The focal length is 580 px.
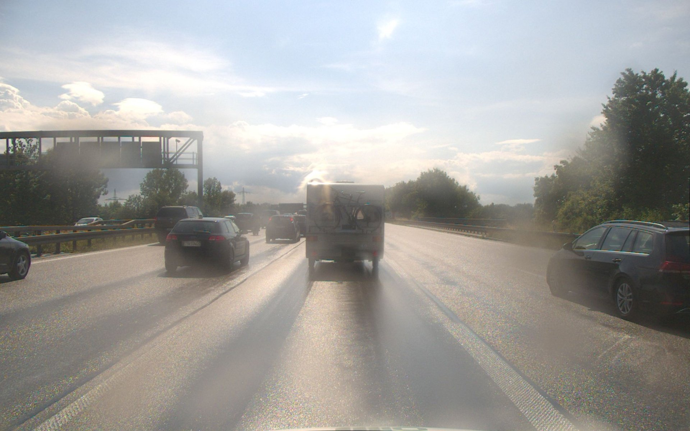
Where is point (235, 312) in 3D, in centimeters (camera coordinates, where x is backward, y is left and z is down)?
(-913, 181, 150)

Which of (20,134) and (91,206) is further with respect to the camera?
(91,206)

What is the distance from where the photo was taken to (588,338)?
23.8ft

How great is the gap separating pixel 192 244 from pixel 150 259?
5.18 m

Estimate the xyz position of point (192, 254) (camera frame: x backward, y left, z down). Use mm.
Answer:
(-14474, 3943, 1004)

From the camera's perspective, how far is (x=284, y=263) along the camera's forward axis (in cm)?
1832

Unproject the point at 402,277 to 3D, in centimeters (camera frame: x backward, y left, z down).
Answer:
(-1399, -125, 151)

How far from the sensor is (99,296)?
34.4 ft

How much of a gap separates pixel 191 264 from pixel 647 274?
10.4m

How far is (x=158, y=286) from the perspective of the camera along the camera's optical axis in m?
12.1

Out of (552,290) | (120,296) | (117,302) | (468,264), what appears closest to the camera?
(117,302)

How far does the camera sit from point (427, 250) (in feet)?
82.7

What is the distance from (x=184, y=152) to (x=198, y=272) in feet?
115

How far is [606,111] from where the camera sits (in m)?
30.1

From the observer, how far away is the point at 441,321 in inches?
334

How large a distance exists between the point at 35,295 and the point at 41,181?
209 ft

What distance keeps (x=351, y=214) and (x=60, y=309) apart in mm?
7723

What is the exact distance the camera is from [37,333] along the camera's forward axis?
24.4ft

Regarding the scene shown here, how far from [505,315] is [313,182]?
8848 millimetres

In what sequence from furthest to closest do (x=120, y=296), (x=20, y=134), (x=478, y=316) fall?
(x=20, y=134)
(x=120, y=296)
(x=478, y=316)

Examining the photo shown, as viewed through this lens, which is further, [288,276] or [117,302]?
[288,276]

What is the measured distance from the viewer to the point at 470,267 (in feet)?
56.3

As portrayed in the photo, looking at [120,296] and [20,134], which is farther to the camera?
[20,134]
